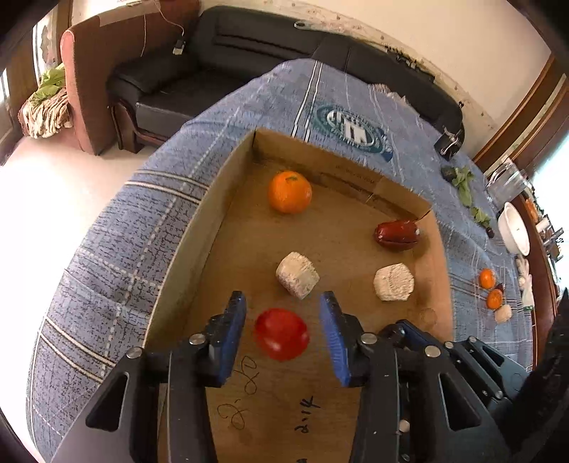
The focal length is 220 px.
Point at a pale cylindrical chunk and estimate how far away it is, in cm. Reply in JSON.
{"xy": [297, 274], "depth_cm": 12.7}
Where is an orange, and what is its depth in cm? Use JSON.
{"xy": [290, 191], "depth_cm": 15.9}
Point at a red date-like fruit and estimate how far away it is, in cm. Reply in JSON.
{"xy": [397, 234], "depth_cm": 18.0}
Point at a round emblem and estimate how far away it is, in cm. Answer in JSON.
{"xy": [351, 129], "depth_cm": 29.5}
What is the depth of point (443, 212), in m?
0.273
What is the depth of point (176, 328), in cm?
10.7
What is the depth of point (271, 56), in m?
0.898
